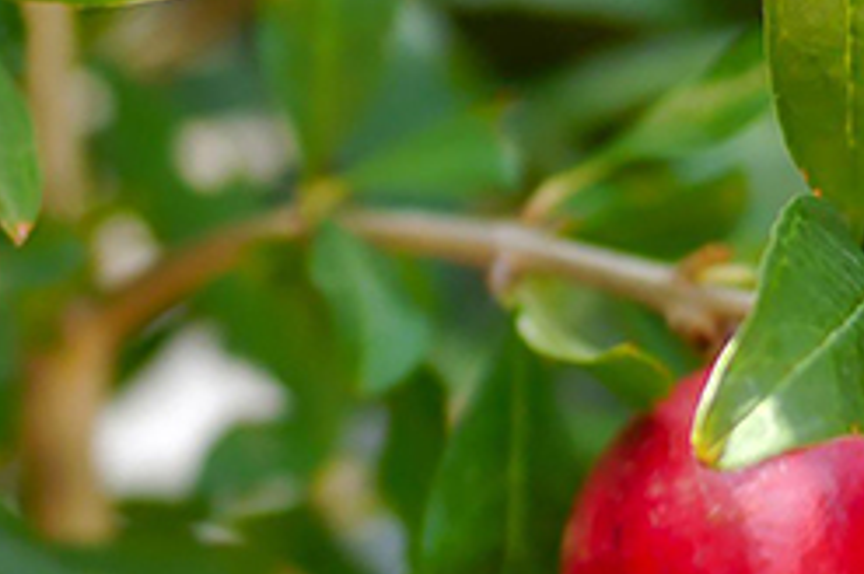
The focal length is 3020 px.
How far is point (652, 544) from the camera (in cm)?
41.1
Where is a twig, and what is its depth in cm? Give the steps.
Pixel: (550, 260)
Edge pixels: (341, 218), (750, 302)
Apparent size = √((750 - 341)² + (302 - 218)²) = 418 px
Real size ≈ 6.8 cm
Depth = focal length · real size / apparent size = 3020 · 6.8 / 418 = 49.1 cm
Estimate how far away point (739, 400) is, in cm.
35.3
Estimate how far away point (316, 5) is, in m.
0.620
